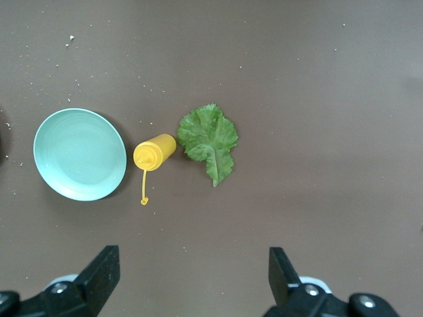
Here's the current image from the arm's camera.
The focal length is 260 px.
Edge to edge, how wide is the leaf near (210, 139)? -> about 14.4 cm
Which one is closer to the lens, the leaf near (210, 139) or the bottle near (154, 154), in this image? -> the bottle
